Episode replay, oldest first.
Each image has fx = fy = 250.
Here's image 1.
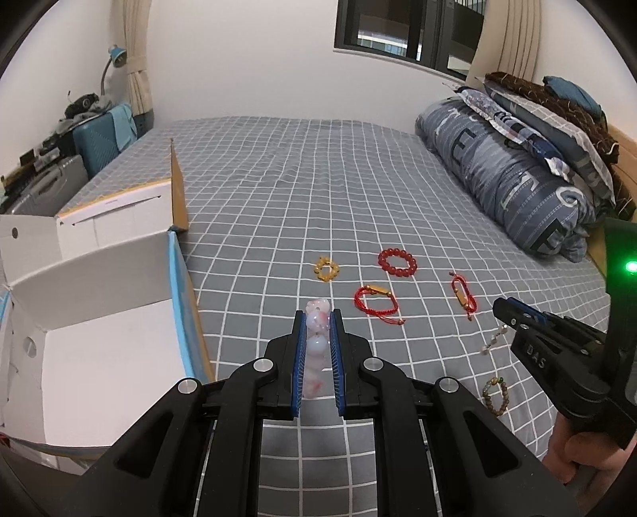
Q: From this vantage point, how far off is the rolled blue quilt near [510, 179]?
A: 51.0 cm.
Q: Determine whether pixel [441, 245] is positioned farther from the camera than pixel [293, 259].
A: Yes.
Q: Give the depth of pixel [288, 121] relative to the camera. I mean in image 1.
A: 100.1 cm.
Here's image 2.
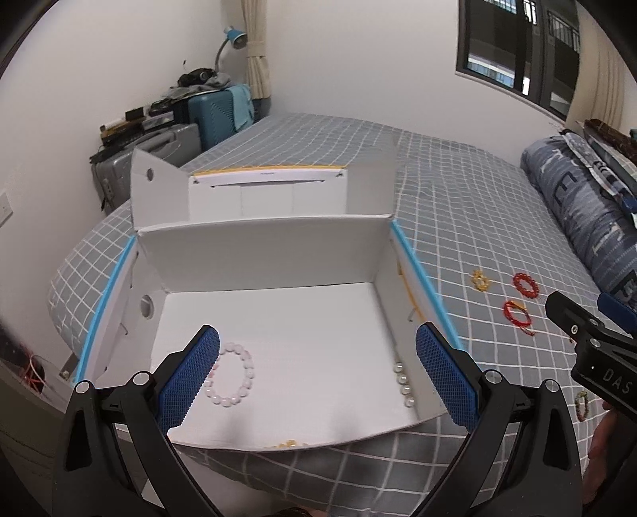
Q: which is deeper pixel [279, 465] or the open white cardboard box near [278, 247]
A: The open white cardboard box near [278, 247].
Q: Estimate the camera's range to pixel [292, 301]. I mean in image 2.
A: 33.7 cm.
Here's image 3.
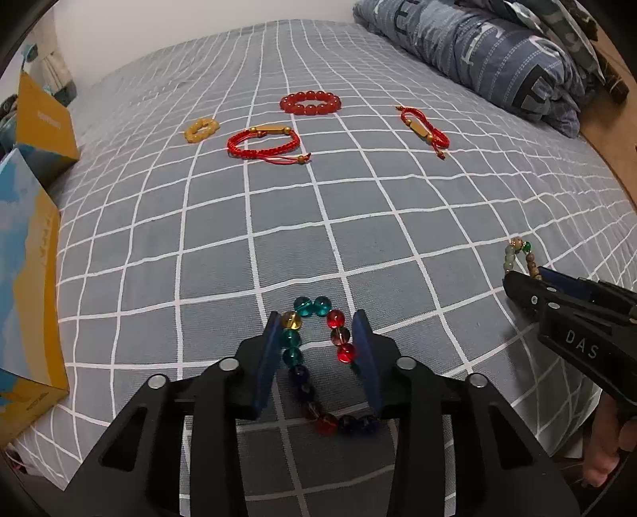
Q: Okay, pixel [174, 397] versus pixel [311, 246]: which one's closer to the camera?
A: Pixel [174, 397].
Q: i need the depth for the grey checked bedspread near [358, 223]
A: 15.5 cm.
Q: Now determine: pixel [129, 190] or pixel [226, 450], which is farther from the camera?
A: Pixel [129, 190].
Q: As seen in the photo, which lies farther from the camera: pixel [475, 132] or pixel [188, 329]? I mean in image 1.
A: Pixel [475, 132].
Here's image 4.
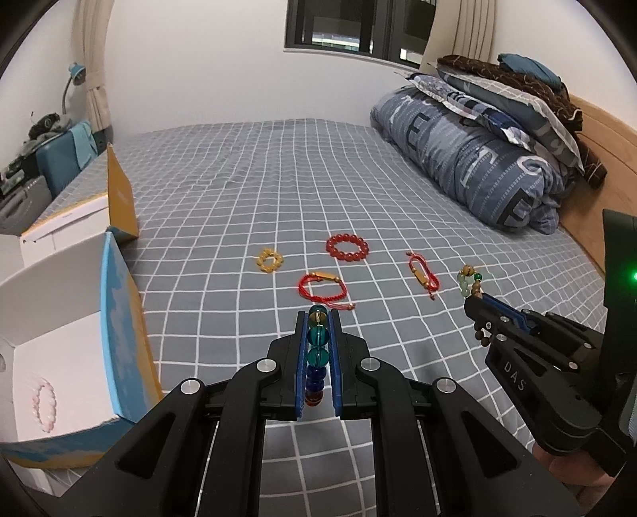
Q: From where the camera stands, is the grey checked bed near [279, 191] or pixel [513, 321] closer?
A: Pixel [513, 321].
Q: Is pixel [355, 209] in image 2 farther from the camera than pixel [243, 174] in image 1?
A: No.
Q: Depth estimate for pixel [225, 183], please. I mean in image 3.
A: 17.1 cm.
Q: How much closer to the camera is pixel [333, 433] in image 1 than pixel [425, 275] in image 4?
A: 16.8 cm.
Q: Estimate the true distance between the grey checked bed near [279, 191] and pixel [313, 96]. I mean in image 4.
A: 72.4 cm.
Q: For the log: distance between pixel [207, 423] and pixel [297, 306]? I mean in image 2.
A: 19.6 cm.
